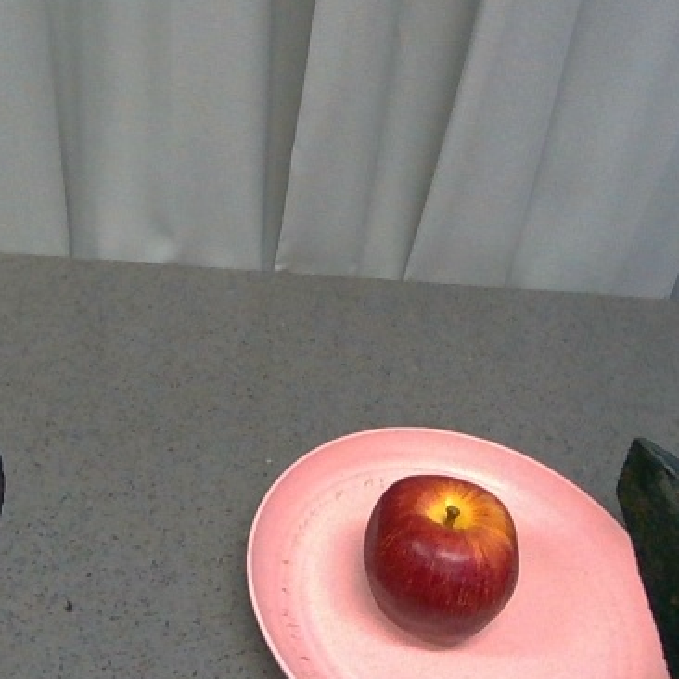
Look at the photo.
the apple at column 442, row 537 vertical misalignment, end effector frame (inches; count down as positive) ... +8.0
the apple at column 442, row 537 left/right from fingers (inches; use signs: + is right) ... +3.6
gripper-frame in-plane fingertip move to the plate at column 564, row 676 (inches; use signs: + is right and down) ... +6.2, +10.9
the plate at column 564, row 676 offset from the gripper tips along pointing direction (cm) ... 15.6
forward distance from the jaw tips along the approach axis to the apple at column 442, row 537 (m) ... 0.182
